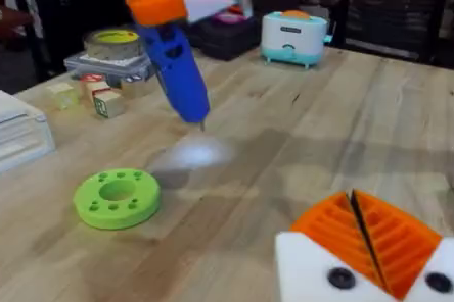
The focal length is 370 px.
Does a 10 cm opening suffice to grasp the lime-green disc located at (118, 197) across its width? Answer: yes
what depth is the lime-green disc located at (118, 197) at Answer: about 421 mm
